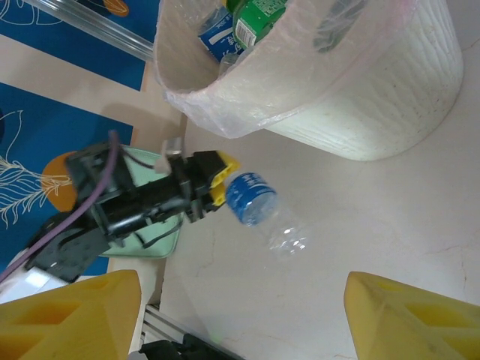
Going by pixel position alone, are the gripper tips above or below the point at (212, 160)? below
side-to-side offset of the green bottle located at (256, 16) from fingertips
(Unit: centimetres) 1.2 centimetres right
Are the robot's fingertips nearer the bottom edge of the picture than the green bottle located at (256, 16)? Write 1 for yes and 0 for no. 1
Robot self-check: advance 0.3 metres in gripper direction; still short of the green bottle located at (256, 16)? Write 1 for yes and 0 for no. 0
